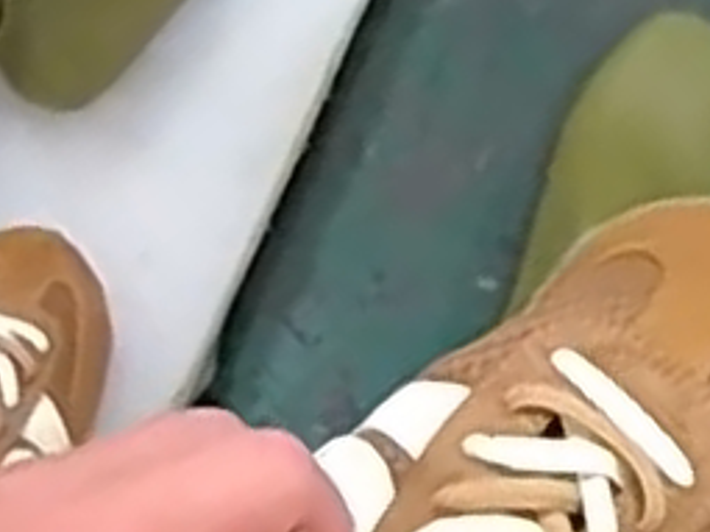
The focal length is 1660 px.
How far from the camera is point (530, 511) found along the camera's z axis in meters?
0.32

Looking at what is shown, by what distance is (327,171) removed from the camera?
0.75 m

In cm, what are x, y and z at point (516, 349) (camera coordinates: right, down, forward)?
(3.3, 1.7, 33.8)

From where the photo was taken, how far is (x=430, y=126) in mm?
755

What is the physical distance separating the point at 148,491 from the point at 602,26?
0.55 meters

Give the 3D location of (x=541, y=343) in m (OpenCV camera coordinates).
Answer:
(0.038, 0.016, 0.338)

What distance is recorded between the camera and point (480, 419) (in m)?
0.33

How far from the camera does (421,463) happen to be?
0.33 metres

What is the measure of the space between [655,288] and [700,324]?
1.2cm

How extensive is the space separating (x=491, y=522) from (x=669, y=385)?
0.05 meters

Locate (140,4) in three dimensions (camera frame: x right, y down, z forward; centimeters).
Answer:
(-9.0, -10.9, 69.3)

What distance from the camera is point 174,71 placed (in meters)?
0.70

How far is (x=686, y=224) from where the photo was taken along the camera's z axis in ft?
1.19

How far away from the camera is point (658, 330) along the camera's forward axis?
0.34 metres

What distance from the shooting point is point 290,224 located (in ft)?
2.40
